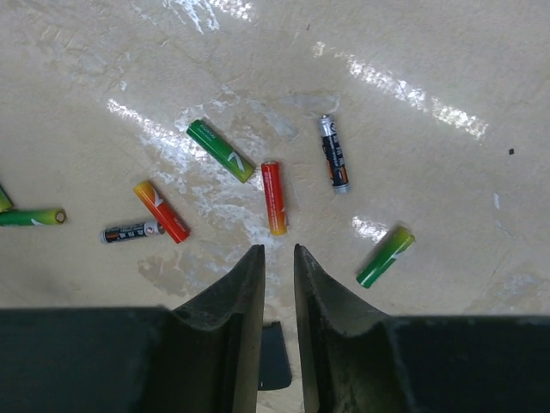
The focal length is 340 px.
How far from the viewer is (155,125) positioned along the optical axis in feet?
0.636

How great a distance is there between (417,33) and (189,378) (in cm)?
18.1

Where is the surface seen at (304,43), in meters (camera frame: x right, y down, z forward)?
(0.012, -0.085, 0.171)

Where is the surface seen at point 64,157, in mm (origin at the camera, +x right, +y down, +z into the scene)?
(-134, -34, 206)

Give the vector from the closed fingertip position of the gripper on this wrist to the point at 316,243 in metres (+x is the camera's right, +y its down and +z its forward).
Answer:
(0.023, 0.002, 0.061)

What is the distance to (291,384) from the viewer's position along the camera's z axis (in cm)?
25.4

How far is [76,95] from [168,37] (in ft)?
0.214

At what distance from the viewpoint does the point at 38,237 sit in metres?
0.230

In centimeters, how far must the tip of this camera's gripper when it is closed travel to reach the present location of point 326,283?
5.3

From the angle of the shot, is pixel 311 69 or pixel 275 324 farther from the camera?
pixel 275 324

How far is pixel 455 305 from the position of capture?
21.6cm

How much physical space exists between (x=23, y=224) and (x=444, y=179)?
0.262 metres

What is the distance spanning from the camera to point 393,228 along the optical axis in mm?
202

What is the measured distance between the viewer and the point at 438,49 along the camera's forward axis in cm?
16.6

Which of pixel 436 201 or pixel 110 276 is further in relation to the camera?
pixel 110 276

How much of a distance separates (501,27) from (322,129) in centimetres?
9.7

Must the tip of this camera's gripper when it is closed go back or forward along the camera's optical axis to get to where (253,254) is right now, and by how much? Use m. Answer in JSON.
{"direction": "back", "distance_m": 0.020}

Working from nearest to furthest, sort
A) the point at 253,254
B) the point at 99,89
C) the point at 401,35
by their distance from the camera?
1. the point at 253,254
2. the point at 401,35
3. the point at 99,89

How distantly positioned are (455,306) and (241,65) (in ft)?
0.641

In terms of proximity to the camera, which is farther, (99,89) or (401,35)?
(99,89)

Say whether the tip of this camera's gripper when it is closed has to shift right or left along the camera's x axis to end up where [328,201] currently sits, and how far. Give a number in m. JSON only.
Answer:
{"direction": "right", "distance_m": 0.029}

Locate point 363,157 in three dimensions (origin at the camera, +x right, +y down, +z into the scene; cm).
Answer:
(4.6, -3.0, 18.8)

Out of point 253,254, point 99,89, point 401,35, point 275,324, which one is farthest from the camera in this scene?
point 275,324

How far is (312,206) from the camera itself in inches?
7.94

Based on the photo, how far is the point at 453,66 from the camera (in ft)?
0.550

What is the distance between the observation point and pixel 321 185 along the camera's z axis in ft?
0.645

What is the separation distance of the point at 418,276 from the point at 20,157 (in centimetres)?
26.1
